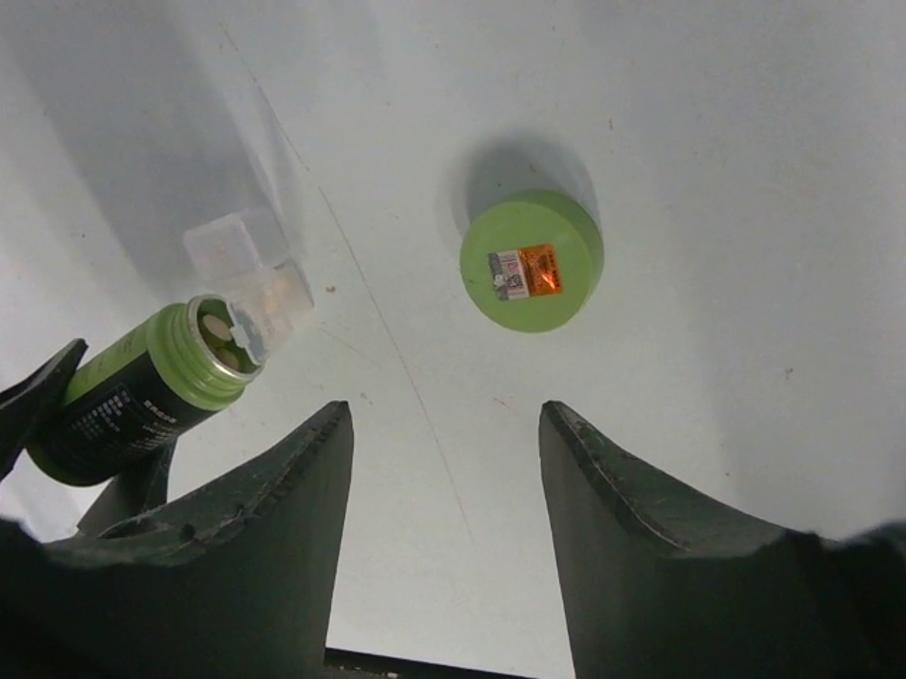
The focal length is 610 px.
### is it lined up with the cap near <530, 265> within 0.02 metres or not
(Y/N)
N

### Please find the distance between the box near <227, 241> and the gripper's fingertips. Reply in plain English.
From the fingertips, the distance to the box near <227, 241> comes to 0.163 metres.

### What's the approach distance from the fingertips to the cap near <530, 265>? Reply in plain English.
Ignoring sideways offset, the cap near <530, 265> is ahead of the fingertips along the gripper's axis by 0.073 metres.

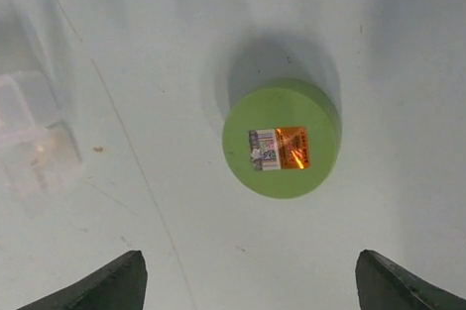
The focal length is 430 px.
### Please find the distance between the green cap and the gripper's fingertips. Reply in plain English.
From the fingertips, the distance to the green cap comes to 0.054 metres.

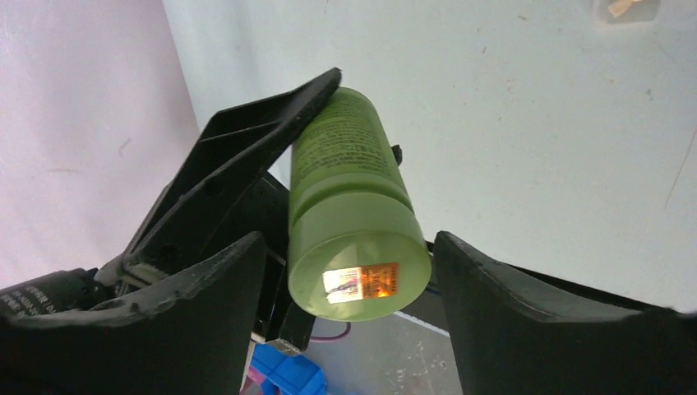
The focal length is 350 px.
### Please find the distance between the cap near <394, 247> and the gripper's fingertips. Reply in plain English.
From the fingertips, the distance to the cap comes to 0.040 metres.

